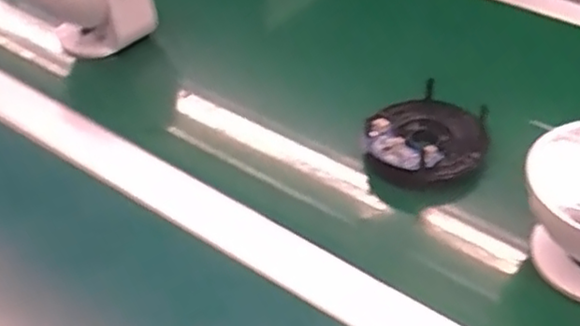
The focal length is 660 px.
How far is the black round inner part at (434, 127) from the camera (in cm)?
53.8
